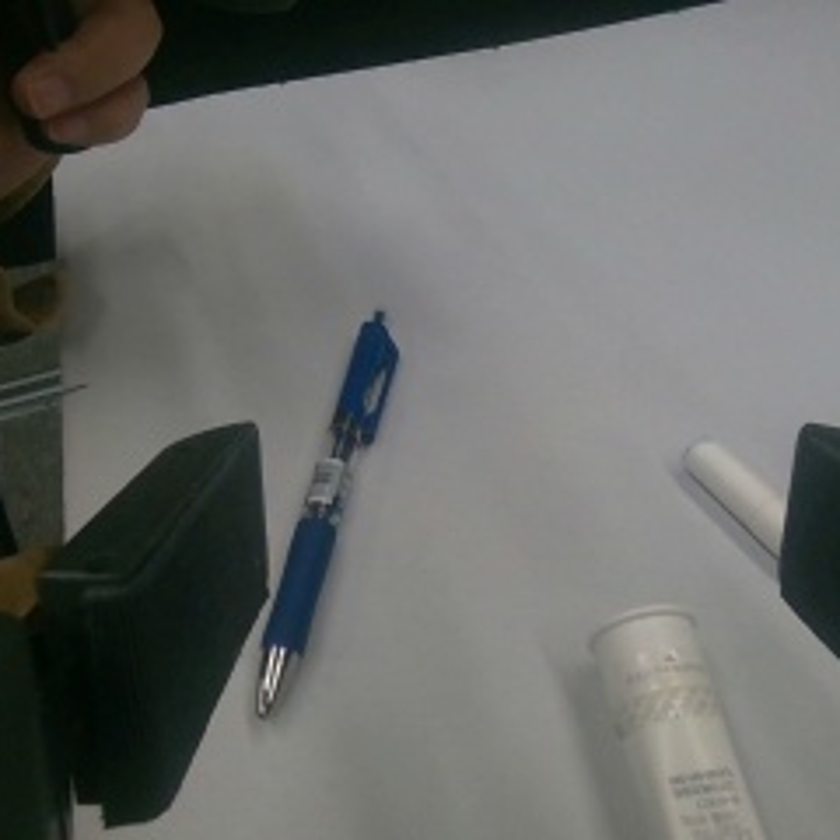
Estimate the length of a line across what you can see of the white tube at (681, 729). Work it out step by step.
Actual size ≈ 2.2 cm
Edges: (627, 748), (724, 715)
Size in pixels = √((724 − 627)² + (748 − 715)²) = 102 px
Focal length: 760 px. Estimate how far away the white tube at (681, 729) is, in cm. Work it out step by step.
Distance from the camera = focal length × actual size ÷ size in pixels = 760 × 2.2 ÷ 102 = 16.4 cm
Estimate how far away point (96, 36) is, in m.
0.22
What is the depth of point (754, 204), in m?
0.33
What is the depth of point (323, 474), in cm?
22.7
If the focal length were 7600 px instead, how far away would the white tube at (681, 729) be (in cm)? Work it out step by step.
Distance from the camera = focal length × actual size ÷ size in pixels = 7600 × 2.2 ÷ 102 = 163.9 cm
